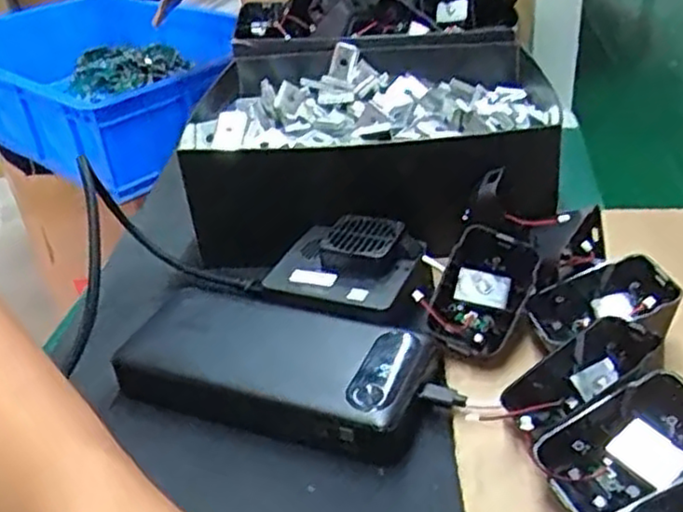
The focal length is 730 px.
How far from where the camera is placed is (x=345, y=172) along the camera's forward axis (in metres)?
0.49

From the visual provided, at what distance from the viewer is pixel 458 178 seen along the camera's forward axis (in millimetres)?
435

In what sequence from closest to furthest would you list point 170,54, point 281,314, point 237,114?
point 281,314 < point 237,114 < point 170,54

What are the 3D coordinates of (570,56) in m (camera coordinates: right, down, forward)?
(0.220, -0.192, 0.701)

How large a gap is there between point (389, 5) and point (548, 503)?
0.46m

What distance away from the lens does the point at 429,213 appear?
45.8 cm

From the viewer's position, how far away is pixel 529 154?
0.42m

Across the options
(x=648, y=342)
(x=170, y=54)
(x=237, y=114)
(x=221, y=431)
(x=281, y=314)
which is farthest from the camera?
(x=170, y=54)

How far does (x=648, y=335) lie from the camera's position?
1.043ft

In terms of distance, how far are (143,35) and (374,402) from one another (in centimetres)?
135.8

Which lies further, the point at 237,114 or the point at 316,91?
the point at 316,91

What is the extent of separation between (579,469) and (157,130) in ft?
2.72

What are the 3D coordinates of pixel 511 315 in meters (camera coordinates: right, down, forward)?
(0.089, 0.031, 0.381)

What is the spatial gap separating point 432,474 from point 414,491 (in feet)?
0.04

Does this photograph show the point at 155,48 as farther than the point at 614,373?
Yes

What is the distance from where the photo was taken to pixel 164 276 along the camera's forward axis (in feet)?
1.55

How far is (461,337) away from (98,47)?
1.38 metres

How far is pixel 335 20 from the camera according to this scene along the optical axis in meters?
0.61

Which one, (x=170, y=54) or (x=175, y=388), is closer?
(x=175, y=388)

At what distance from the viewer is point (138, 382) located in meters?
0.38

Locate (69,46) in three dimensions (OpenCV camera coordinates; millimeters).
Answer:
(-582, -449, 1564)

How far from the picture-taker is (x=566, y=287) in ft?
1.27

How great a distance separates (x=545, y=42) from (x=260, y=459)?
1.843 feet
